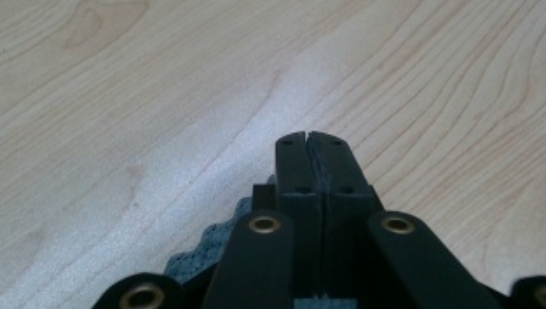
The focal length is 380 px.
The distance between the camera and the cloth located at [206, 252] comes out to 0.10 m.
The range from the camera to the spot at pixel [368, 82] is 0.15 m.
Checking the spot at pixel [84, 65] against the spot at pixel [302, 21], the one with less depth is the spot at pixel [84, 65].
